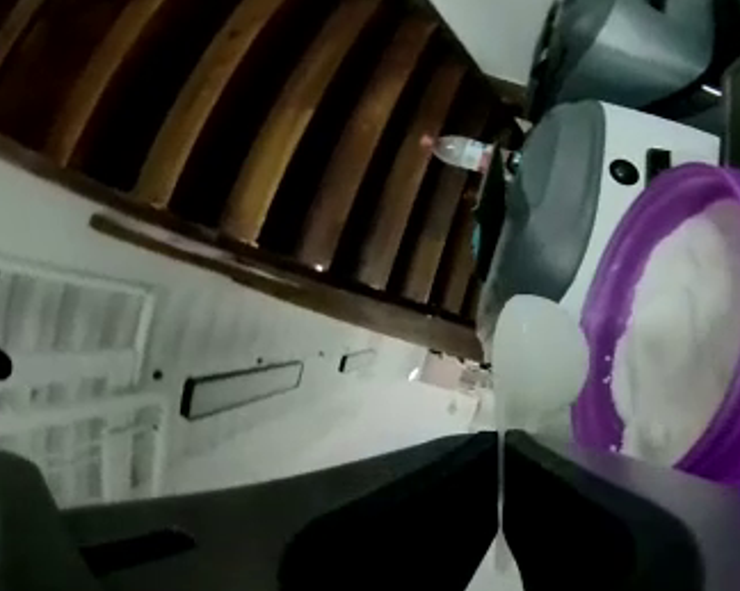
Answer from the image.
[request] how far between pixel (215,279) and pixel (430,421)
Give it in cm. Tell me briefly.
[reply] Straight-line distance, pixel (215,279) to pixel (430,421): 299.1 centimeters.
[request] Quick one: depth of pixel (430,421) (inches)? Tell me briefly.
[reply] Looking through the camera, pixel (430,421) is about 157.4 inches away.
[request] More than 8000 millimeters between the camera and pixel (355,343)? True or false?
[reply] false
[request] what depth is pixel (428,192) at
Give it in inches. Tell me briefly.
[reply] Relative to the camera, pixel (428,192) sits at a depth of 62.1 inches.
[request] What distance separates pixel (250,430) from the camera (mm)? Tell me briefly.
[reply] The estimated depth of pixel (250,430) from the camera is 2892 millimeters.
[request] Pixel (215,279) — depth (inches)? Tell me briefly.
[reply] In this image, the depth of pixel (215,279) is roughly 75.4 inches.
